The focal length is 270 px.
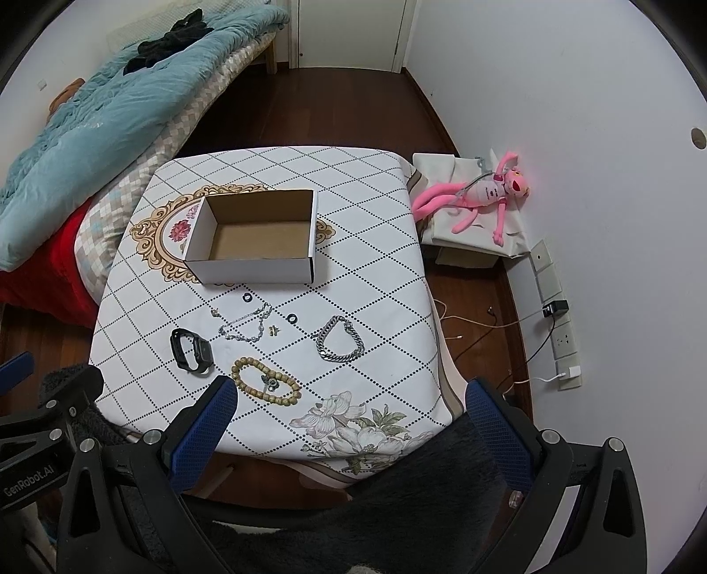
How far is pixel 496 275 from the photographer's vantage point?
0.910 m

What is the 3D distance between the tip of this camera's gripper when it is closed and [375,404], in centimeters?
22.6

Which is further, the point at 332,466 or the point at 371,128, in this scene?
the point at 371,128

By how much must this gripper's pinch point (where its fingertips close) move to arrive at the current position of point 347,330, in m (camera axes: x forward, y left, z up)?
(0.235, 0.006, -0.004)

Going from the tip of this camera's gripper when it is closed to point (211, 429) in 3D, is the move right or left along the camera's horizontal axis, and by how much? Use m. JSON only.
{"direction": "left", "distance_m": 0.052}

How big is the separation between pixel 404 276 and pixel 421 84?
71.50 inches

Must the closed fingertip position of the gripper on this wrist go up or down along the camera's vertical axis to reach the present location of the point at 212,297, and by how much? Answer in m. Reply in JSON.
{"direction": "up", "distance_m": 0.040}

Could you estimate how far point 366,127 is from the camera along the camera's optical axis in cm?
126.6

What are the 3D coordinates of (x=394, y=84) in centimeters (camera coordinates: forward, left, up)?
(157.9, -32.8, 164.5)

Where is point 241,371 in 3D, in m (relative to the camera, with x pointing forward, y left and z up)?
(0.330, 0.145, -0.095)

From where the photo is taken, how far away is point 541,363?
26.24 inches

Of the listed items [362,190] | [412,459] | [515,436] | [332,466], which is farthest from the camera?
[362,190]

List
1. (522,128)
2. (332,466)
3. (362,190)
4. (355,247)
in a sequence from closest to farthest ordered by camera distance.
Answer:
(332,466), (355,247), (362,190), (522,128)

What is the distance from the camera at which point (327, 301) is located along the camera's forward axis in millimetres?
379

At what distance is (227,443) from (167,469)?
0.957ft

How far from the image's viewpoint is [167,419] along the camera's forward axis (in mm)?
288

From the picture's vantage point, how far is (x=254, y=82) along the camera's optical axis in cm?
146.3

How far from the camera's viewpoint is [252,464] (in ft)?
2.074

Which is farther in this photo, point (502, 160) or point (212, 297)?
point (502, 160)

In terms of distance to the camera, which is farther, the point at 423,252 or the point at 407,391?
the point at 423,252

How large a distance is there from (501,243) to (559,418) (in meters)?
0.568

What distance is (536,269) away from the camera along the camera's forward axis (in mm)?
695

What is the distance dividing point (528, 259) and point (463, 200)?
28.7 centimetres

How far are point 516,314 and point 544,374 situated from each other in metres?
0.236

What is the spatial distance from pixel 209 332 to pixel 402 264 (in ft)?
0.993

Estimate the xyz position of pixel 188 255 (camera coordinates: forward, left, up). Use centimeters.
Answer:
(31.8, 21.9, 5.9)

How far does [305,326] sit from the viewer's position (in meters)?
0.362
